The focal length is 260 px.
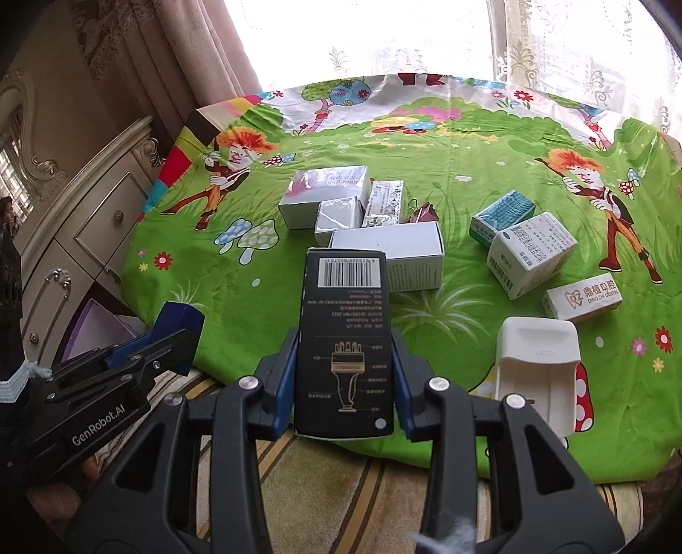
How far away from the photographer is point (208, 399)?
0.071 meters

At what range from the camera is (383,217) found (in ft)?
0.756

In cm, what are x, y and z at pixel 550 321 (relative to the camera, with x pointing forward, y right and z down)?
(13.5, 13.9, 3.9)

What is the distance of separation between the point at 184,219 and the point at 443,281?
1.232ft

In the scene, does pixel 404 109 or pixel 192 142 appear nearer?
pixel 192 142

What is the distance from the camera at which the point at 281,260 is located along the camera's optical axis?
260mm

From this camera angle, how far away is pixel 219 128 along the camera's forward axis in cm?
43.2

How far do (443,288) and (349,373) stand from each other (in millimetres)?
132

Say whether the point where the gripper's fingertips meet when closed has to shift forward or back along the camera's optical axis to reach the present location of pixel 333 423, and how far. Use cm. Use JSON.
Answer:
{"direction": "back", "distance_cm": 4.5}

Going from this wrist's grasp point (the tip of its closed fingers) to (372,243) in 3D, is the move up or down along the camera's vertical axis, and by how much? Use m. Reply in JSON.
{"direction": "up", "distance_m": 0.052}

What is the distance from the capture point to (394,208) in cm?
23.3

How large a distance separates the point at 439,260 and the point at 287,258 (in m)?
0.149

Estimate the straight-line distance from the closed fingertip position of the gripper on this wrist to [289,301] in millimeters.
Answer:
109

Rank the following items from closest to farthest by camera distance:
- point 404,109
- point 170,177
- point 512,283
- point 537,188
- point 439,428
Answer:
1. point 439,428
2. point 512,283
3. point 537,188
4. point 170,177
5. point 404,109

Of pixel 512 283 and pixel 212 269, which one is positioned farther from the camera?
pixel 212 269

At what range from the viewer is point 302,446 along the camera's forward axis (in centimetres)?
14.3

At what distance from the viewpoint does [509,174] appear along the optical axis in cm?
27.1

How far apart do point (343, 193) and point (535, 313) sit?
204 mm

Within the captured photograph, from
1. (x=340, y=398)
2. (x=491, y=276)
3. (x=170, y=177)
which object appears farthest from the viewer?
(x=170, y=177)

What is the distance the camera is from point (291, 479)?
116 mm

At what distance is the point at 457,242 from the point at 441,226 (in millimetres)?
24

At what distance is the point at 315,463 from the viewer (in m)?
0.130

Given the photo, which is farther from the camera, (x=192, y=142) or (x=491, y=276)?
(x=192, y=142)

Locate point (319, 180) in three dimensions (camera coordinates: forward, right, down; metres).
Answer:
(0.274, -0.029, -0.091)

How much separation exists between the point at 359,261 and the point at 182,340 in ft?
0.396

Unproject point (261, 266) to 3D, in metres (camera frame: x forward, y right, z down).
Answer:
(0.260, -0.086, 0.002)

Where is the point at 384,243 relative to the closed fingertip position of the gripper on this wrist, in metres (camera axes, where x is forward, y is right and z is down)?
(0.059, 0.027, -0.052)
